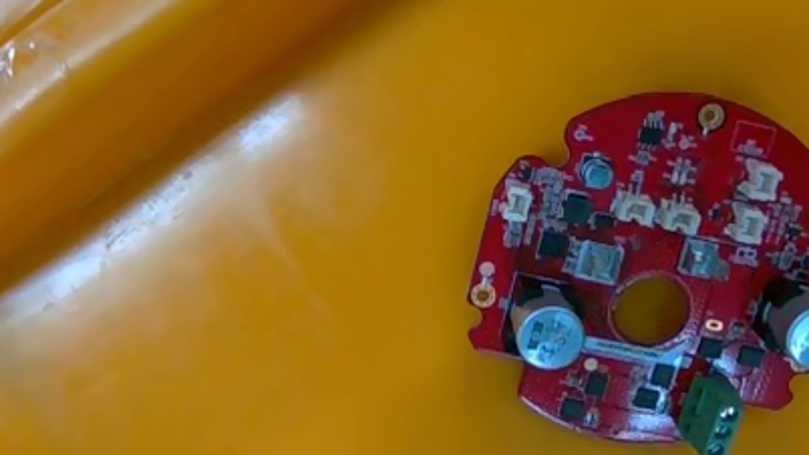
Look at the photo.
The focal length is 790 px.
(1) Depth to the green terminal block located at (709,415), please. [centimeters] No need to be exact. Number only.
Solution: 19
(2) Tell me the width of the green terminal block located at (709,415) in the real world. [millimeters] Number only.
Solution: 14
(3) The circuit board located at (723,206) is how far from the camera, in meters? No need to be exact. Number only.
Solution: 0.19
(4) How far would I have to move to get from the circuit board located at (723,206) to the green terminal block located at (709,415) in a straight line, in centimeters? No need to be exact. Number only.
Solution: 5
